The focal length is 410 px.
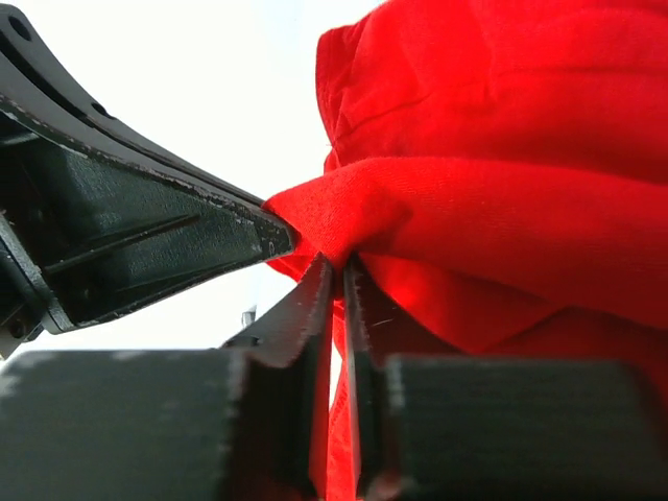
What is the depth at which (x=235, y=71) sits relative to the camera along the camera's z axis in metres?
0.421

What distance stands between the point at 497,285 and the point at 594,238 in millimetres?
33

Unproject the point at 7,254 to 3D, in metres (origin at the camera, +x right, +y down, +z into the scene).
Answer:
(-0.110, 0.000, 0.134)

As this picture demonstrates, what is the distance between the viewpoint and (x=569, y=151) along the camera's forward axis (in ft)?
0.354

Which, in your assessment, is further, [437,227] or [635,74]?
[437,227]

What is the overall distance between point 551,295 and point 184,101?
16.41 inches

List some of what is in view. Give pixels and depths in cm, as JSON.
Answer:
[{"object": "red cloth", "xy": [438, 198], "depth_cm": 12.5}]

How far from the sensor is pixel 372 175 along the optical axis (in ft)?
0.453

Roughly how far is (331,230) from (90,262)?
9.3 cm

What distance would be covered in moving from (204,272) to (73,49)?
0.350 metres

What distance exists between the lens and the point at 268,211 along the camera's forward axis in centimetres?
16.7

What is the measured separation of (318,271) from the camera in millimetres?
129

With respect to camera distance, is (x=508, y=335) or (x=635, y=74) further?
(x=508, y=335)

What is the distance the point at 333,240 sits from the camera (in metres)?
0.141

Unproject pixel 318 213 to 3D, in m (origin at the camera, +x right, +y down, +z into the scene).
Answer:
(-0.007, -0.014, 0.146)

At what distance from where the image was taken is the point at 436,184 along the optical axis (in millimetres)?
124

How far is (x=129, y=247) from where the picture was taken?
154 millimetres

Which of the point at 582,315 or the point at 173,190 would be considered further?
the point at 173,190
